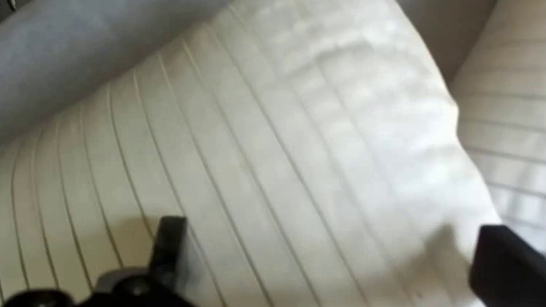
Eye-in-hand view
<question>From this vantage point, how far off is the surface at x=280, y=80? Answer in cm.</question>
<answer>roughly 20.7 cm</answer>
<question>How far is the surface at x=318, y=81 from the surface at x=539, y=0? Answer in cm.</question>
<answer>roughly 14.6 cm</answer>
<question>What is the direct line distance between the surface at x=206, y=12 and the surface at x=280, y=80? Answer in cm.</question>
<answer>roughly 19.8 cm</answer>
<question>How distant is the surface at x=195, y=243 from the surface at x=386, y=146? Answer in cm.</question>
<answer>roughly 7.6 cm</answer>
<question>How far back from the lens is the surface at x=206, y=12? Answer in cm.</question>
<answer>roughly 38.4 cm</answer>
<question>Going by depth from the camera, is the surface at x=351, y=263 the nearer one relative to the surface at x=539, y=0? Return a boolean.</question>
<answer>true</answer>
